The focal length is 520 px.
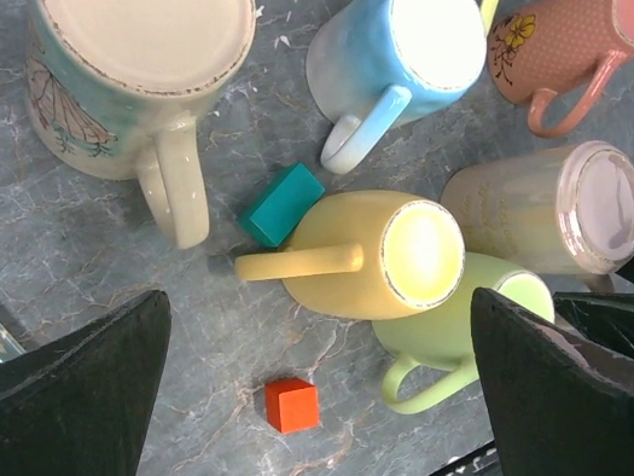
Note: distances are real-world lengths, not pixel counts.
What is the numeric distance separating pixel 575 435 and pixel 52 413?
8.8 cm

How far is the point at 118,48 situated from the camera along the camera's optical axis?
17.2 cm

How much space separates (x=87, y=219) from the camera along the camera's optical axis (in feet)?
0.96

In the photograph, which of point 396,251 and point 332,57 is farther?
point 332,57

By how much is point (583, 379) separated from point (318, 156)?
11.36 inches

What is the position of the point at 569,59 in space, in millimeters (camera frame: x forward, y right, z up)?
(380, 187, 132)

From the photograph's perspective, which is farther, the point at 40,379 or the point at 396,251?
the point at 396,251

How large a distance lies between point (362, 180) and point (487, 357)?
25.3cm

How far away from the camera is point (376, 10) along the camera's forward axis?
0.29 metres

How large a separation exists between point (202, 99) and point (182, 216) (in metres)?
0.07

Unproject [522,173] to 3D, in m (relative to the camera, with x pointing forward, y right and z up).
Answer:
(0.339, 0.134, 0.042)

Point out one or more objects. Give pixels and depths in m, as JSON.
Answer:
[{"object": "cream mug", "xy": [132, 41], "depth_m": 0.174}]

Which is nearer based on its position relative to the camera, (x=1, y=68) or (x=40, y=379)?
(x=40, y=379)

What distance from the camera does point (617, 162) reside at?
1.070ft

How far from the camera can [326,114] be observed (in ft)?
1.17

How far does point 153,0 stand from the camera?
0.18m

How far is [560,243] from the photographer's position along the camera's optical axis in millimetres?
312

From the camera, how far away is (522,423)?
11.0 centimetres
